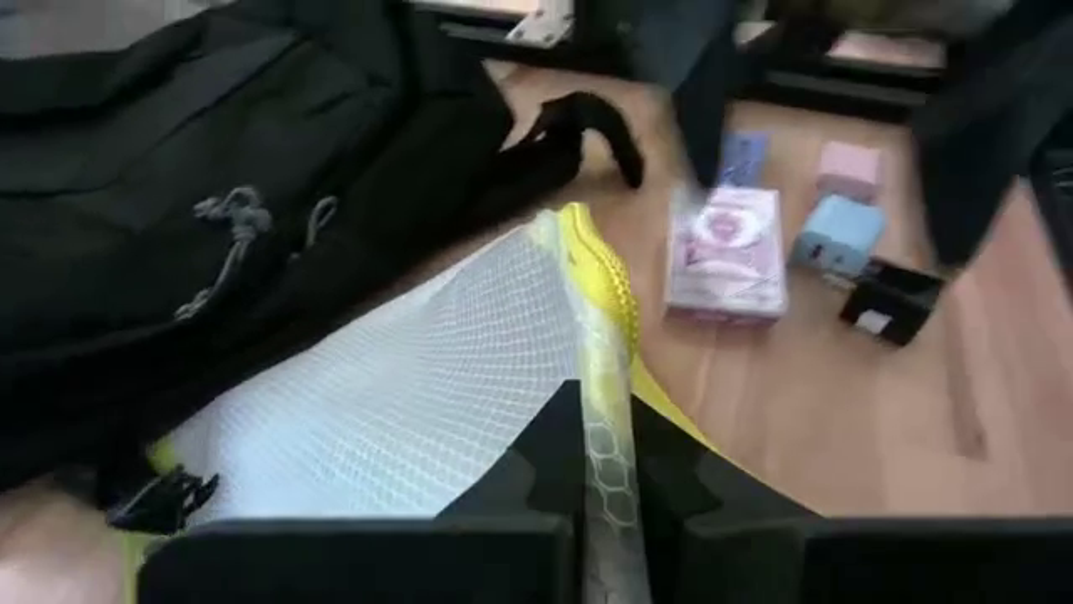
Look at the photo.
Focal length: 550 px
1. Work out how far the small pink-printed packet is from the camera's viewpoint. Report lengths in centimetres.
33.2 cm
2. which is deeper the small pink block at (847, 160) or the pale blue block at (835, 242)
The small pink block
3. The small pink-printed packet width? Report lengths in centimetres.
6.5 cm
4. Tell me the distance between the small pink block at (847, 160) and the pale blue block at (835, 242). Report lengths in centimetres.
9.2 cm
